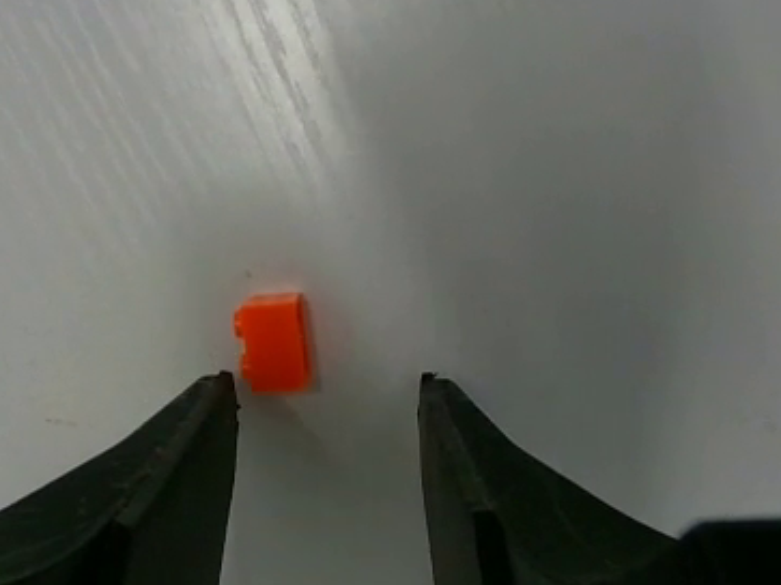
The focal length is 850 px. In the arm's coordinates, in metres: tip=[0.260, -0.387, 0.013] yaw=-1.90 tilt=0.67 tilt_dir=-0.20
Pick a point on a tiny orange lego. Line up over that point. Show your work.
Tiny orange lego: pixel (274, 340)
Going straight down, the gripper lands at: (328, 391)
Offset right in the picture: about -0.009 m
Offset up in the picture: about 0.011 m
Picture right, in the arm's axes = (cos(yaw), sin(yaw)) = (cos(-1.90), sin(-1.90)) = (-0.323, -0.946)
Picture up, in the arm's axes = (-sin(yaw), cos(yaw)) = (0.946, -0.323)
Move = offset right * picture right + offset up * picture up = -0.009 * (-0.323, -0.946) + 0.011 * (0.946, -0.323) = (0.013, 0.005) m
New position = tip + move = (0.260, -0.387) + (0.013, 0.005) = (0.273, -0.382) m
Length of the move = sqrt(0.013^2 + 0.005^2) = 0.014 m
Lined up before moving (within 0.02 m)? 0.014 < 0.02, so yes
